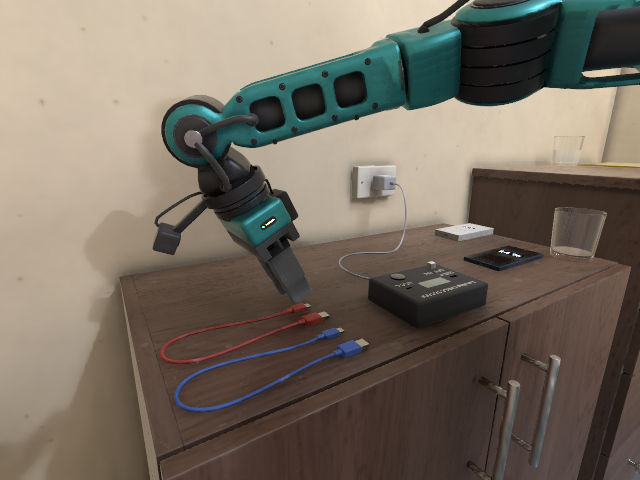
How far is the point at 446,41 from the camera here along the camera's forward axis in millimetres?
303

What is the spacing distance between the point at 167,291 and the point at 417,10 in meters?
0.777

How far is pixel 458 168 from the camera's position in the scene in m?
0.966

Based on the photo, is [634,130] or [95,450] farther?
[634,130]

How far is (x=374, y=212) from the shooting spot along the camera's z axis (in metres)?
0.836

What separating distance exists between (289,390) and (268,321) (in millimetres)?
129

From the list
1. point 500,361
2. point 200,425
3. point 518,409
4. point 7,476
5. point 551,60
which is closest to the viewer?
point 200,425

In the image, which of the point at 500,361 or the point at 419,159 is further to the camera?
the point at 419,159

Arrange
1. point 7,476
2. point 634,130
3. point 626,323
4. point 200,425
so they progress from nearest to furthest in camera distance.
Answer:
point 200,425 < point 7,476 < point 626,323 < point 634,130

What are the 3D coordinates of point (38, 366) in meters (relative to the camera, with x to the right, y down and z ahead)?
(-0.435, 0.195, 0.536)

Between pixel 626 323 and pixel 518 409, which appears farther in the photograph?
pixel 626 323

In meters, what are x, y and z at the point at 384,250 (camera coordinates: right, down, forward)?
(0.133, 0.022, 0.717)

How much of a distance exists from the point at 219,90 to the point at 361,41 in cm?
32.3

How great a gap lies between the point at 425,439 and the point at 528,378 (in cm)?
21.7

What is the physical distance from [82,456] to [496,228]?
3.465ft

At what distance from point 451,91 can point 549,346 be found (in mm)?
411

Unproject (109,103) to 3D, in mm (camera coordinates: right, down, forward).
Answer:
(-309, -200, 509)

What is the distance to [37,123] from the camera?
47.1cm

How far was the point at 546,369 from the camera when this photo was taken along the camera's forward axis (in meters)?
0.441

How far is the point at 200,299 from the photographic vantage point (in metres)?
0.483

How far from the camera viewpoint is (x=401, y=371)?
0.335 m

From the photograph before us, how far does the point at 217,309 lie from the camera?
1.488 feet

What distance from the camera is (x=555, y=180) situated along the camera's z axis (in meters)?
0.815
